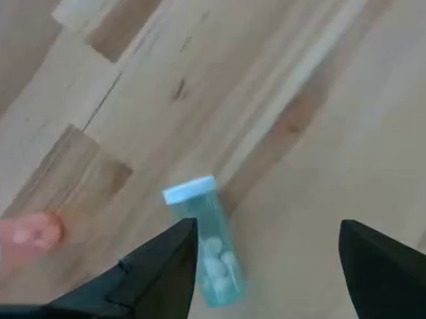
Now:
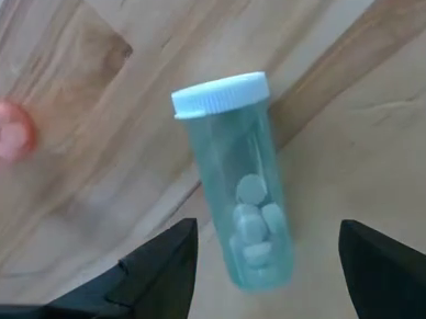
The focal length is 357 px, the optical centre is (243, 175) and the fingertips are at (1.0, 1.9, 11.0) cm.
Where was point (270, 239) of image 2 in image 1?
[229, 275]
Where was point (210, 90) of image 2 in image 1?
[184, 187]
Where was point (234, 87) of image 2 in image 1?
[199, 184]
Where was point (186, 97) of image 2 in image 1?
[171, 192]
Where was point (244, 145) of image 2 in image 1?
[207, 216]
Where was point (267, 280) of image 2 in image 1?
[230, 301]
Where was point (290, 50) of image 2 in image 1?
[225, 163]
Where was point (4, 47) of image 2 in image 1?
[46, 178]
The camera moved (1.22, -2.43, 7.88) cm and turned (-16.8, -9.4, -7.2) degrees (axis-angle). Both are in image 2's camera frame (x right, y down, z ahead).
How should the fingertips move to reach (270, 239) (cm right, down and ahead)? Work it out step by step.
Match in image 1: (229, 275)
Lens distortion: small
Without the rotation = (229, 275) rotated by (16.8, 9.4, 7.2) degrees = (282, 169)
Parallax in y = 169 - 239 = -70 px
Pixels from centre = 169 - 175 = -6 px
Depth = (focal length * move down - pixels from centre * move ahead) / parallax = (357 * (-2.43) - (-6) * 7.88) / (-70) = (-867.51 - (-47.28)) / (-70) = -820.23 / (-70) = 11.7 cm
Right of the camera = (x - centre x) * depth / focal length = (270 - 243) * 11.7 / 357 = 0.9 cm
Down from the camera = (y - centre y) * depth / focal length = (239 - 175) * 11.7 / 357 = 2.1 cm
Offset = (right, down, depth) - fingertips = (0.9, 2.1, 11.7) - (1.0, 1.9, 11.0) = (-0.1, 0.2, 0.7) cm
Is that point where the fingertips would close? maybe
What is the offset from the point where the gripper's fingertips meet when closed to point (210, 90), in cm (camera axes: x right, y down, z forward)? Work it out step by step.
Match in image 1: (184, 187)
Lens distortion: small
Without the rotation = (184, 187) rotated by (16.8, 9.4, 7.2) degrees = (248, 77)
Parallax in x = 248 - 210 = 38 px
Pixels from centre = 248 - 243 = 5 px
Depth = (focal length * move right - pixels from centre * move ahead) / parallax = (357 * 1.22 - 5 * 7.88) / 38 = (435.54 - 39.4) / 38 = 396.14 / 38 = 10.4 cm
Right of the camera = (x - centre x) * depth / focal length = (210 - 243) * 10.4 / 357 = -1.0 cm
Down from the camera = (y - centre y) * depth / focal length = (90 - 175) * 10.4 / 357 = -2.5 cm
Offset = (right, down, depth) - fingertips = (-1.0, -2.5, 10.4) - (1.0, 1.9, 11.0) = (-2.0, -4.4, -0.6) cm
Is that point where the fingertips would close? no
